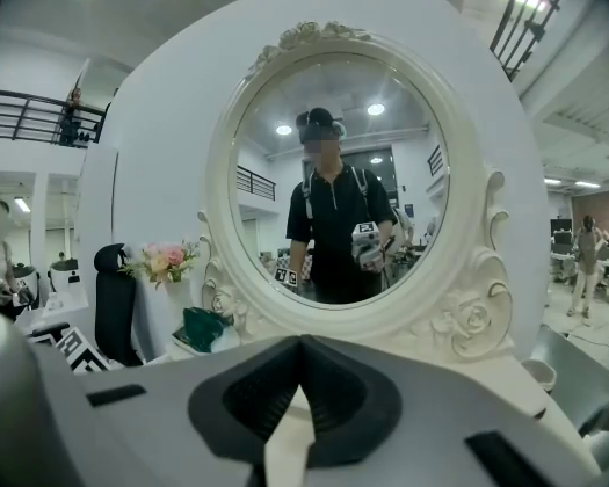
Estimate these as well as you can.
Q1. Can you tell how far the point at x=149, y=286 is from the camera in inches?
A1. 23.8 inches

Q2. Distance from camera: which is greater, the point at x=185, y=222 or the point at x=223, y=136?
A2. the point at x=185, y=222

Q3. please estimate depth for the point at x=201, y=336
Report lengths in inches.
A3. 12.2 inches

